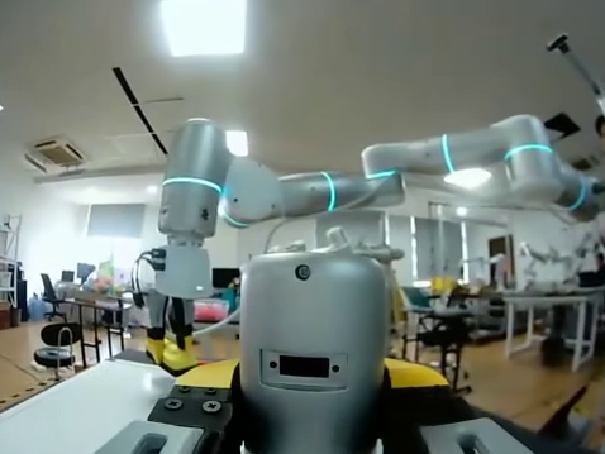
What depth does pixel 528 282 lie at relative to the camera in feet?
8.263

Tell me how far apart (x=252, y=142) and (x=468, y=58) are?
2.561 metres

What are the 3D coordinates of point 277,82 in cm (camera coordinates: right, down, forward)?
(-23.3, -130.0, 215.9)

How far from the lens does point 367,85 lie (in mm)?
2141

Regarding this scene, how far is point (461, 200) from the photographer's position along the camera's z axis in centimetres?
448.4

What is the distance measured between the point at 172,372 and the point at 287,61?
7.286ft

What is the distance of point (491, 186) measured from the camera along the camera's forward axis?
12.616 ft

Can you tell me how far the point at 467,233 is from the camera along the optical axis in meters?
4.647

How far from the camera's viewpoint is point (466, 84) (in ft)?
6.104

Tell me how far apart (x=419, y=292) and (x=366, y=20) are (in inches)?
90.49

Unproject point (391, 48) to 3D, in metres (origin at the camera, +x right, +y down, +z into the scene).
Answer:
(0.663, -1.410, 1.670)

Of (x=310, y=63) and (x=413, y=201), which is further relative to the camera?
(x=413, y=201)

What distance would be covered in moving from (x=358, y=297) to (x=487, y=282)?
5360 millimetres

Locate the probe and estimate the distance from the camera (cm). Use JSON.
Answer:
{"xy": [314, 353], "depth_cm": 6.9}

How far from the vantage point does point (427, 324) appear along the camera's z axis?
7.925 ft

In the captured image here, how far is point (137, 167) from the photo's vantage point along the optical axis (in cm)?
354.6

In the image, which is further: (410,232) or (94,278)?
(410,232)

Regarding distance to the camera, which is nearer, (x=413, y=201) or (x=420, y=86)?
(x=420, y=86)
